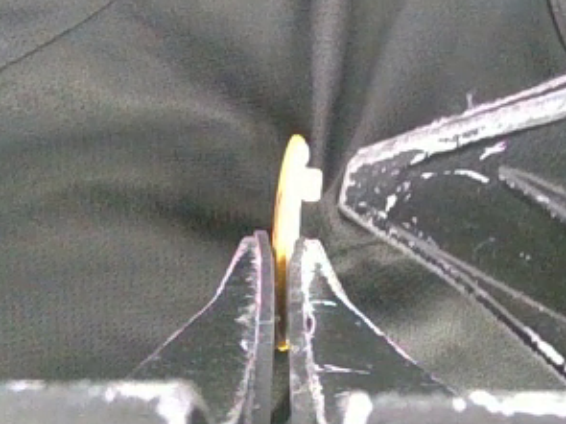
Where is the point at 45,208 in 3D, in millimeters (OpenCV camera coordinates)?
(-52, -1, 164)

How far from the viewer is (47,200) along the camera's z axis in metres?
0.164

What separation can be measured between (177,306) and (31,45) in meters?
0.065

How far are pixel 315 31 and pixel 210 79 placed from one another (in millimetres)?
28

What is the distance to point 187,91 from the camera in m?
0.168

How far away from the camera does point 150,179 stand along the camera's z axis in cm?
16.8

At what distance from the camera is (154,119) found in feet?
0.545

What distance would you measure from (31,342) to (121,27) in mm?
71

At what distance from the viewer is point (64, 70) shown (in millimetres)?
160

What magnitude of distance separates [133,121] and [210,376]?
0.303 feet

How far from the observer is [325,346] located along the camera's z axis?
94 millimetres

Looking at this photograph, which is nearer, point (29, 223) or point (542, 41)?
point (29, 223)

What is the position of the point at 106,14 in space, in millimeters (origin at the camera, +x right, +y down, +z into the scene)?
(-39, -44, 166)

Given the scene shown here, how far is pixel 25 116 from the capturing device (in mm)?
158

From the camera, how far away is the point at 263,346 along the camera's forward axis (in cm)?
9.6

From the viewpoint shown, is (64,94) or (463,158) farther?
(64,94)

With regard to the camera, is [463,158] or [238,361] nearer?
[238,361]
